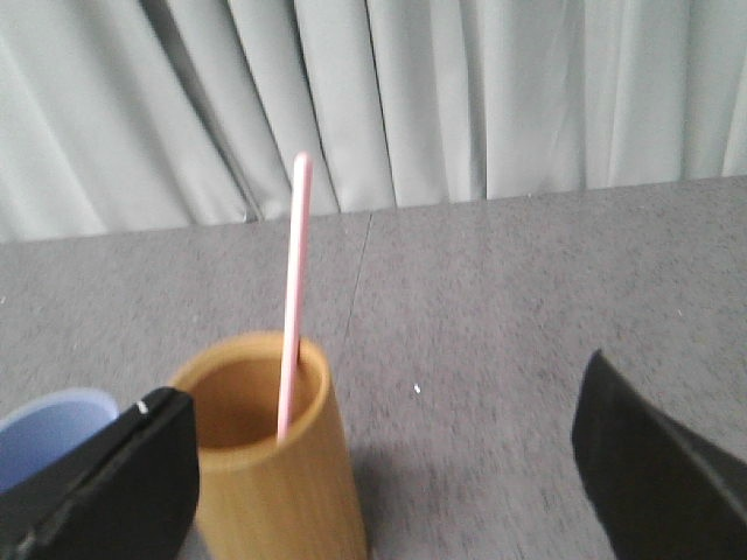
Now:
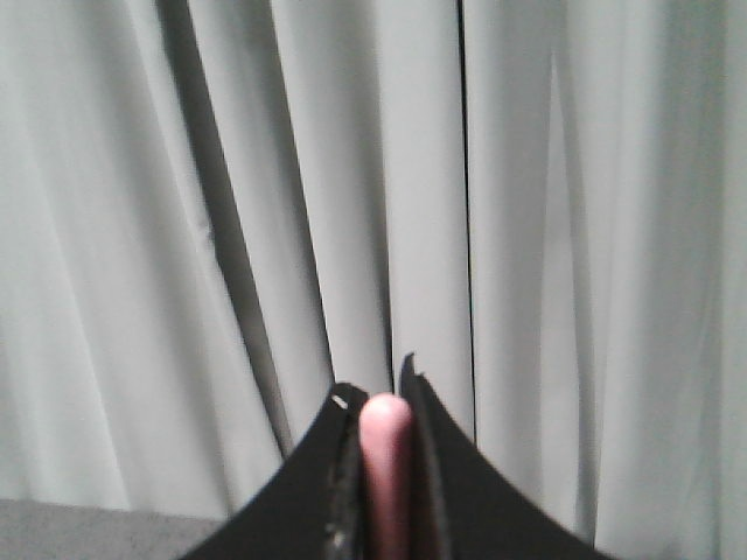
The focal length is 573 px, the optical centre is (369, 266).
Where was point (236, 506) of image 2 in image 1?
[197, 217]
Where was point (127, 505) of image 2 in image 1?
[104, 229]
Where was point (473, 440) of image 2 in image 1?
[382, 123]
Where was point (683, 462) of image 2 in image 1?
[552, 114]
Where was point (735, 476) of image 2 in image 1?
[595, 121]
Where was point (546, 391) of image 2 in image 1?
[440, 70]
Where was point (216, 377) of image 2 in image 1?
[153, 104]
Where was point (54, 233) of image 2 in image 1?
out of view
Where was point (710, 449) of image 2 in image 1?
[574, 100]
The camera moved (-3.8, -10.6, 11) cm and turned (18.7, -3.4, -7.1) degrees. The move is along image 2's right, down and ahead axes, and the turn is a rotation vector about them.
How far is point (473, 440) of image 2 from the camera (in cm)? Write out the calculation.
Same point in image 1: (382, 123)
Lens distortion: small
With the camera's turn undone = (382, 123) rotated by (-18.7, 3.4, 7.1) degrees = (421, 317)
Parallax in y = 317 - 440 = -123 px
Pixels from centre = 317 - 266 = 51 px
Depth = (focal length * move down - pixels from centre * move ahead) / parallax = (573 * (-10.6) - 51 * 11) / (-123) = (-6073.8 - 561) / (-123) = -6634.8 / (-123) = 53.9 cm
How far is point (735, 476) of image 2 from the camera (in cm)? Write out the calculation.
Same point in image 1: (595, 121)
Lens distortion: small
With the camera's turn undone = (595, 121) rotated by (-18.7, 3.4, 7.1) degrees = (635, 341)
Parallax in y = 341 - 476 = -135 px
Pixels from centre = 341 - 266 = 75 px
Depth = (focal length * move down - pixels from centre * move ahead) / parallax = (573 * (-10.6) - 75 * 11) / (-135) = (-6073.8 - 825) / (-135) = -6898.8 / (-135) = 51.1 cm
